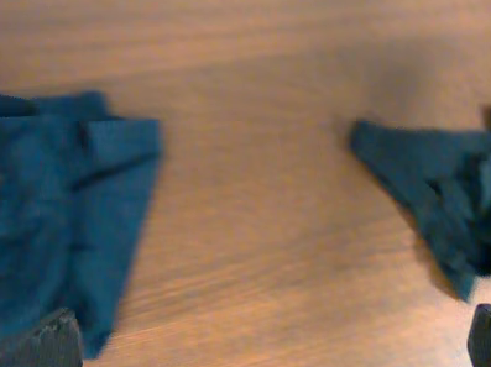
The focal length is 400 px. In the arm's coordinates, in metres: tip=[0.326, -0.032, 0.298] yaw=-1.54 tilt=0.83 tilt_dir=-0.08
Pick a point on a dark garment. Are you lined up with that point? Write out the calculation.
Dark garment: at (20, 177)
Going straight down, the gripper lands at: (236, 336)
Error right in the picture ≈ -0.189 m
Error up in the picture ≈ 0.124 m
Picture right, in the arm's axes = (cos(yaw), sin(yaw)) = (cos(-1.54), sin(-1.54)) = (0.031, -1.000)
Picture up, in the arm's axes = (-sin(yaw), cos(yaw)) = (1.000, 0.031)
Move = error right × picture right + error up × picture up = -0.189 × (0.031, -1.000) + 0.124 × (1.000, 0.031) = (0.118, 0.193) m
Target = tip + move = (0.326, -0.032) + (0.118, 0.193) = (0.444, 0.161) m
Distance to move = √(0.118² + 0.193²) = 0.226 m
Lined up (within 0.02 m)? 0.226 ≥ 0.02, so no
